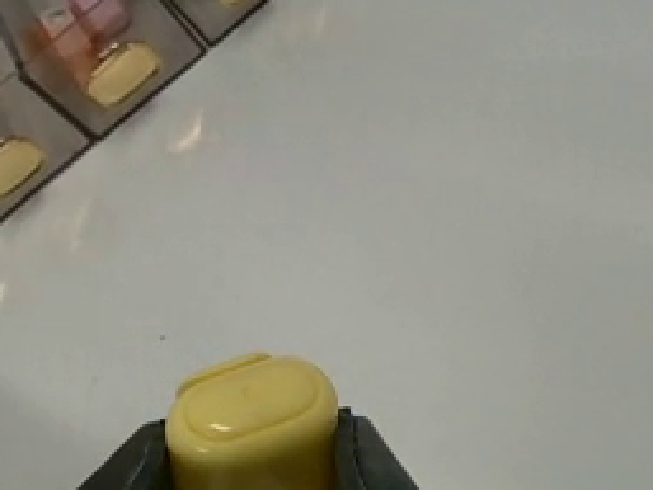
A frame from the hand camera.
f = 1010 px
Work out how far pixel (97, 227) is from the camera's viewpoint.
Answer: About 20.3 in.
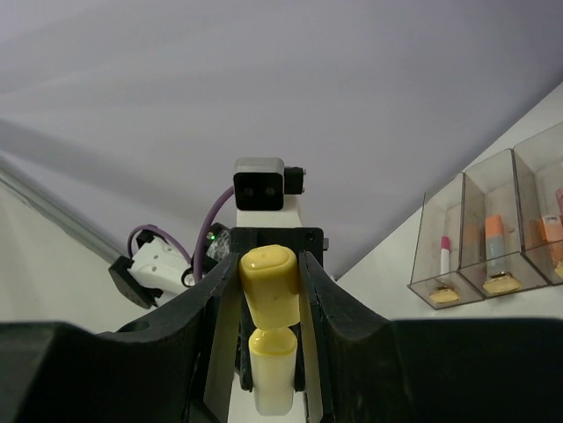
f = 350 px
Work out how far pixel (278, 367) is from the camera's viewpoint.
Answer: About 6.7 in.
